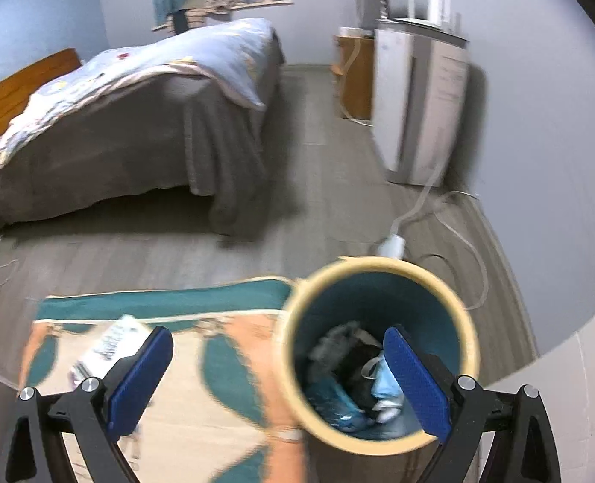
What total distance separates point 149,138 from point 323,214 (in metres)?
0.577

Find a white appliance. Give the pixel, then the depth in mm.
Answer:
[417,106], 712 mm

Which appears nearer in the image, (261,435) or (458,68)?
(261,435)

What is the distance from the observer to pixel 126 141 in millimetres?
618

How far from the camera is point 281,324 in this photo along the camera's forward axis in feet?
0.984

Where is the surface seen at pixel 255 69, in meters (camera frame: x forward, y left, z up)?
(0.829, 0.144, 0.652)

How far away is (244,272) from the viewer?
2.249 feet

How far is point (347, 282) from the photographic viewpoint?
36.5 centimetres

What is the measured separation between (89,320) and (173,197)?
27.19 inches

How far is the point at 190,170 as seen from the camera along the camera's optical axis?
63.2 cm

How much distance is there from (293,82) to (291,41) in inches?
33.44

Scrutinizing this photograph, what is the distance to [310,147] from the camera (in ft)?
3.768

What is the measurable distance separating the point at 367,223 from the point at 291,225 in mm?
236

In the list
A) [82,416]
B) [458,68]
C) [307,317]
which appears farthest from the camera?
[458,68]

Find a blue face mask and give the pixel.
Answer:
[386, 383]

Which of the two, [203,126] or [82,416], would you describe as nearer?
[82,416]

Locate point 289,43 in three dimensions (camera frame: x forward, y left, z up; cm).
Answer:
(235.4, 3.7, 225.6)

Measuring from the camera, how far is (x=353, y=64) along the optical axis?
1.142 m

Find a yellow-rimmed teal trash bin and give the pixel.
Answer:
(379, 354)

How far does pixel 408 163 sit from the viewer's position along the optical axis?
87.6 centimetres

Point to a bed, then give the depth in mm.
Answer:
(131, 119), 578 mm
